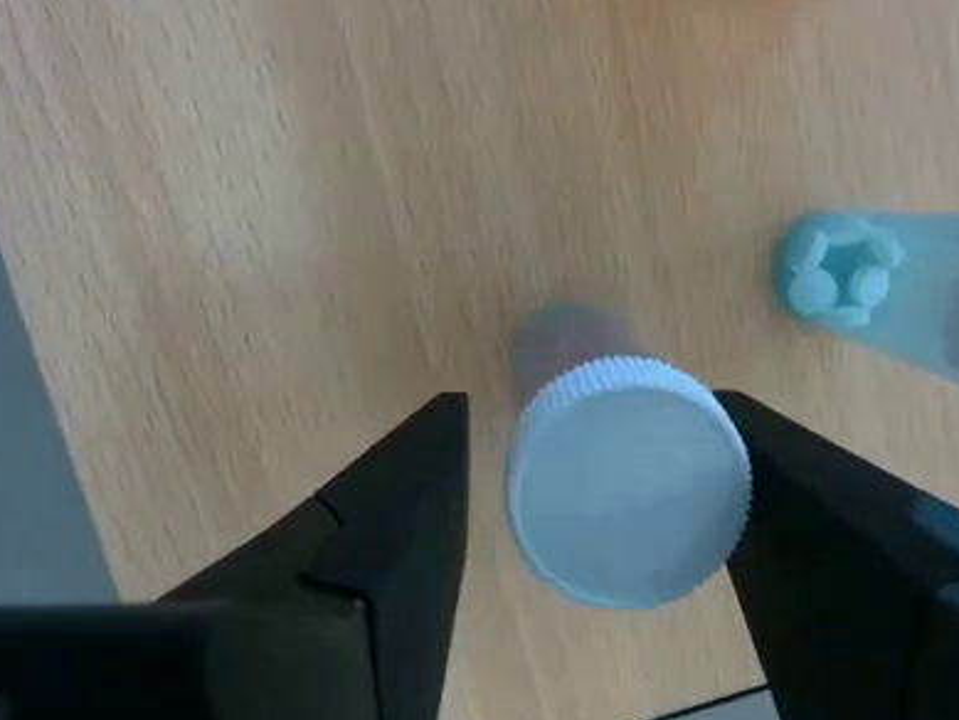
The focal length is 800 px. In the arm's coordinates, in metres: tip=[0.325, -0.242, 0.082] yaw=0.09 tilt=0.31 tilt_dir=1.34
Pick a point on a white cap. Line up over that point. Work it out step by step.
White cap: pixel (629, 486)
Where the gripper would land: (607, 438)
Offset right in the picture ≈ -0.004 m
Offset up in the picture ≈ 0.002 m
Picture right, in the arm's axes = (cos(yaw), sin(yaw)) = (cos(0.09), sin(0.09)) = (0.996, 0.090)
Picture up, in the arm's axes = (-sin(yaw), cos(yaw)) = (-0.090, 0.996)
Move = offset right · picture right + offset up · picture up = -0.004 · (0.996, 0.090) + 0.002 · (-0.090, 0.996) = (-0.004, 0.002) m
Goal = tip + move = (0.325, -0.242) + (-0.004, 0.002) = (0.321, -0.240) m
Distance to move = √((-0.004)² + 0.002²) = 0.004 m
Already lined up (within 0.02 m)? 0.004 < 0.02, so yes
